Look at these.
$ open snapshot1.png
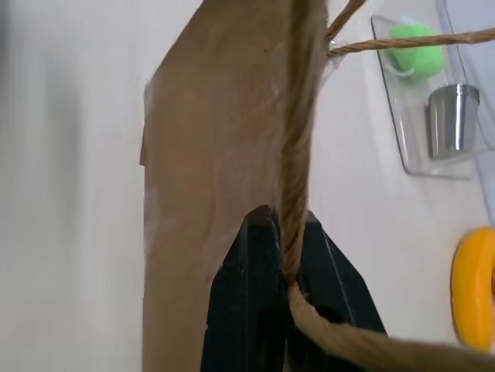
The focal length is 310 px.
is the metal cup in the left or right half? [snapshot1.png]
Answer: Right
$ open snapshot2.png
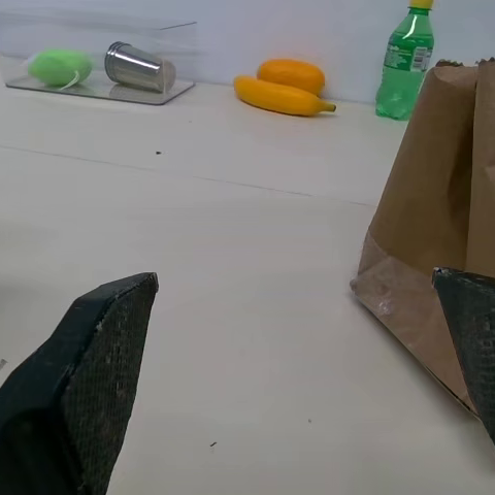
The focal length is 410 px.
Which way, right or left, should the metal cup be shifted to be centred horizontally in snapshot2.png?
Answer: Right
